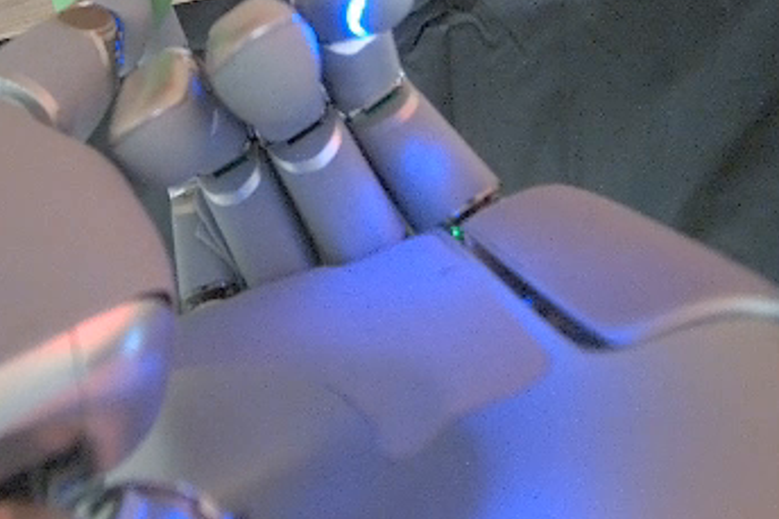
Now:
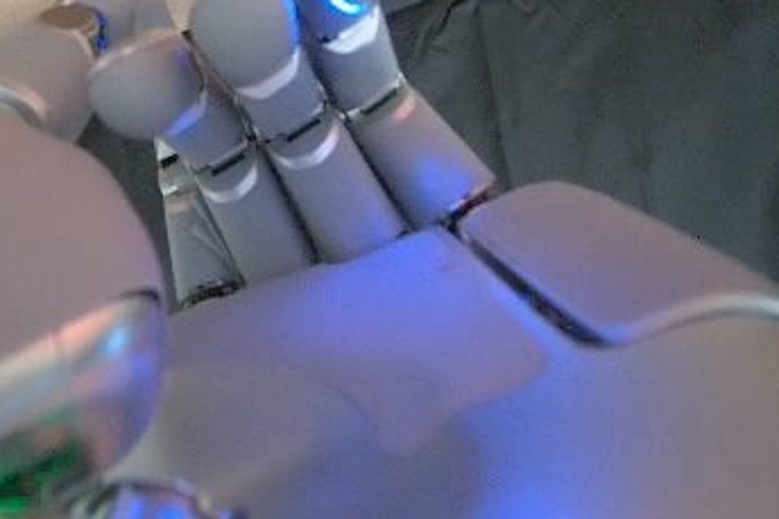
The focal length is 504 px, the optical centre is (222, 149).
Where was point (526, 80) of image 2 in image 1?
[483, 106]
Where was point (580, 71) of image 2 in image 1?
[531, 104]
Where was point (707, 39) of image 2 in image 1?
[640, 92]
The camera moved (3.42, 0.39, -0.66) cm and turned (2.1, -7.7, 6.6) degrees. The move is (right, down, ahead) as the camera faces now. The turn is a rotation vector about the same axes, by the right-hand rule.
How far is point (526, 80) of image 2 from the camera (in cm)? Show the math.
Match in image 1: (483, 106)
Lens distortion: small
With the camera's turn undone = (483, 106) rotated by (-2.1, 7.7, -6.6) degrees = (568, 86)
Disparity in x = 568 - 526 = 42 px
Pixels from centre = 568 - 222 = 346 px
Depth = (focal length * move right - pixels from centre * move ahead) / disparity = (504 * 3.42 - 346 * (-0.66)) / 42 = (1723.68 - (-228.36)) / 42 = 1952.04 / 42 = 46.5 cm
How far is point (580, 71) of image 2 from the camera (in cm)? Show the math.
Match in image 1: (531, 104)
Lens distortion: small
With the camera's turn undone = (531, 104) rotated by (-2.1, 7.7, -6.6) degrees = (624, 76)
Disparity in x = 624 - 580 = 44 px
Pixels from centre = 624 - 222 = 402 px
Depth = (focal length * move right - pixels from centre * move ahead) / disparity = (504 * 3.42 - 402 * (-0.66)) / 44 = (1723.68 - (-265.32)) / 44 = 1989 / 44 = 45.2 cm
